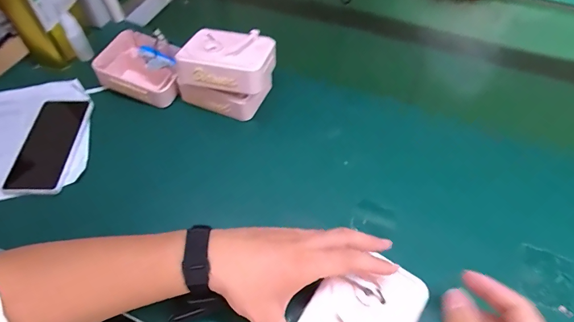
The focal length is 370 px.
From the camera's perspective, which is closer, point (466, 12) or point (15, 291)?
point (15, 291)

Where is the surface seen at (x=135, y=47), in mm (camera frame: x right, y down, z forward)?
(-247, -185, 587)

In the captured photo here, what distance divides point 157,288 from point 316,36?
2.469 feet

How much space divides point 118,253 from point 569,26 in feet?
2.926

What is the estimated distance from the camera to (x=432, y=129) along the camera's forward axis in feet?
1.745

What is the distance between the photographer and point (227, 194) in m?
0.668

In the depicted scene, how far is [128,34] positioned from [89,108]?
131 millimetres

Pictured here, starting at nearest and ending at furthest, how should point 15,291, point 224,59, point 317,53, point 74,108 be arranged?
point 15,291
point 224,59
point 74,108
point 317,53

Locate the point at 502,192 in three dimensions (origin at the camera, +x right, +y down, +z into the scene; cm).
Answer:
(31.5, 4.6, 55.1)

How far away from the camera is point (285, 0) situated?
0.845m

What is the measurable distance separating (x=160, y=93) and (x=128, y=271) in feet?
0.929

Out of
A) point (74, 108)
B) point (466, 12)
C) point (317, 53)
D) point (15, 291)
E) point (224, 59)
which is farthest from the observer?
point (317, 53)

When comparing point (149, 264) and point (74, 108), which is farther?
point (74, 108)

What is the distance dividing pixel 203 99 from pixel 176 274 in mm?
281

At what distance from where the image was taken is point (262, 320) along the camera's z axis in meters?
0.360

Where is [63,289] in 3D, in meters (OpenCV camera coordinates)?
(-0.212, 0.122, 0.346)

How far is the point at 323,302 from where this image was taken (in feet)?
1.264

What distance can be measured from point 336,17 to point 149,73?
53.2 cm

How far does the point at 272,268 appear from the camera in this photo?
36.2 centimetres

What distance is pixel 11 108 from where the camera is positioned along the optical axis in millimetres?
545

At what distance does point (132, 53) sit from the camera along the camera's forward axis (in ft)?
1.929

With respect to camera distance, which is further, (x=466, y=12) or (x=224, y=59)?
(x=466, y=12)

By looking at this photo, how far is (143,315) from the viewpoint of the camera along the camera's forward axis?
0.389 m
